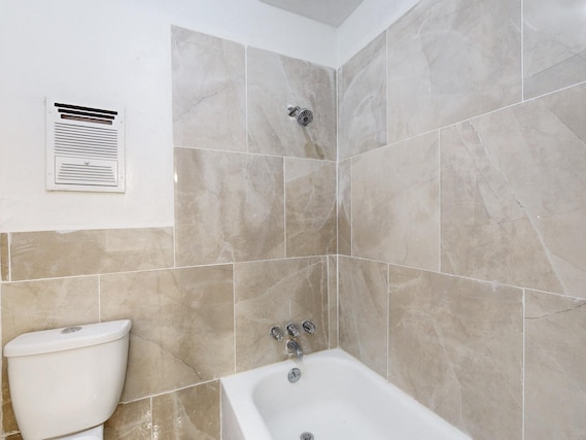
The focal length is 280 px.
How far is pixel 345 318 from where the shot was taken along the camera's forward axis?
1.60m

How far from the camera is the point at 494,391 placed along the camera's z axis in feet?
3.00

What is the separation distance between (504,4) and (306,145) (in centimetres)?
94

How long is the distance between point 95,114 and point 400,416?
1813mm

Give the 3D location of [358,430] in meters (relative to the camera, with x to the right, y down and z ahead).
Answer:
(0.33, 1.05, 1.39)

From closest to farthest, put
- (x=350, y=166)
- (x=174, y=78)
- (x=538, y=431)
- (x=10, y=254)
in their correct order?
(x=538, y=431) → (x=10, y=254) → (x=174, y=78) → (x=350, y=166)

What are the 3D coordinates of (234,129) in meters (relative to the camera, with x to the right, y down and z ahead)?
(-0.29, -0.45, 1.37)

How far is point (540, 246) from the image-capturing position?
802 millimetres

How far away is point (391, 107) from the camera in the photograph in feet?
4.20

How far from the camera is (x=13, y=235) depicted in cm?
102

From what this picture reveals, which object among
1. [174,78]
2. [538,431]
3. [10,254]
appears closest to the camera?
[538,431]

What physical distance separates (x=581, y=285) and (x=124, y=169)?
1577 mm

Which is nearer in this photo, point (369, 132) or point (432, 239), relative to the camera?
point (432, 239)

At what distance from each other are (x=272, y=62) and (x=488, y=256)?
4.37 feet

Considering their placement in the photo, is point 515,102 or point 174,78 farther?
point 174,78

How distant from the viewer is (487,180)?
92 centimetres

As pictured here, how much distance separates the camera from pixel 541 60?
2.60ft

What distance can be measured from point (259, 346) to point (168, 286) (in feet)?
1.84

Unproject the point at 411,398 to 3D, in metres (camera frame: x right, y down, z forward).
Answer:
(0.52, 0.78, 1.21)

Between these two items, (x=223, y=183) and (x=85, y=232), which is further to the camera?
(x=223, y=183)

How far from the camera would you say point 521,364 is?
85 centimetres

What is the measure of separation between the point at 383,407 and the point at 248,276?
0.88 metres

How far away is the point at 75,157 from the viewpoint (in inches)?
42.8
